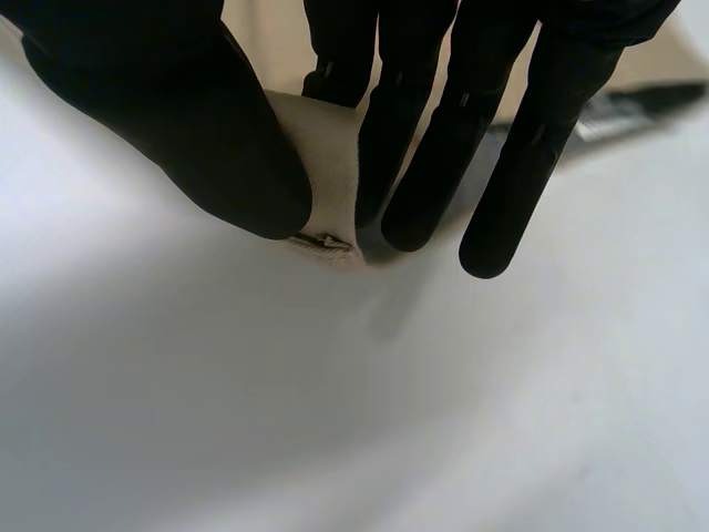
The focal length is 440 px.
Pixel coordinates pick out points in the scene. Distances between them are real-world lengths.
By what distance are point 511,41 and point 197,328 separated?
134 millimetres

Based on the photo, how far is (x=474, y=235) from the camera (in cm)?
12.2

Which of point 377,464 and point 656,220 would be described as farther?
point 656,220

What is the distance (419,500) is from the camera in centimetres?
16.9

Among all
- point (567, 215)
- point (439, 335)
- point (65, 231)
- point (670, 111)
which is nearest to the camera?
point (65, 231)

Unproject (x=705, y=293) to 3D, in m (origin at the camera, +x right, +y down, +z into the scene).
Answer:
(0.222, 0.019, 0.271)

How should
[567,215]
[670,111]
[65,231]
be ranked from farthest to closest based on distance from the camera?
[670,111] > [567,215] > [65,231]

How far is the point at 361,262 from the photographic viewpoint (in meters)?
0.186

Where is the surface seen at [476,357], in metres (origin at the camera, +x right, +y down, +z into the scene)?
(0.057, 0.043, 0.195)

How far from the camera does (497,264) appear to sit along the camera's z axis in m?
0.122

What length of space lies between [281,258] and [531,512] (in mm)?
150

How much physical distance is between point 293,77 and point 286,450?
161mm

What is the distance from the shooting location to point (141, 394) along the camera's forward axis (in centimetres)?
14.7

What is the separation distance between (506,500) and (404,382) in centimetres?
6.6

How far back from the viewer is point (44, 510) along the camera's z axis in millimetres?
133

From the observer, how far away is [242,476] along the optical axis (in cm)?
15.1

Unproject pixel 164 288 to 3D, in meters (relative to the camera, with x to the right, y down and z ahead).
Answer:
(-0.067, 0.009, 0.157)

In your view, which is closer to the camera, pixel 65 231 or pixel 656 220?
pixel 65 231

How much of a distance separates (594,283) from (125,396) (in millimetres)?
230

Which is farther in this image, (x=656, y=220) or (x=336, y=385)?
(x=656, y=220)

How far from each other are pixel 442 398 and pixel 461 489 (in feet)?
0.119

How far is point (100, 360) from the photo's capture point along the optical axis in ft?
0.475

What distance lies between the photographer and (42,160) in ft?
0.506
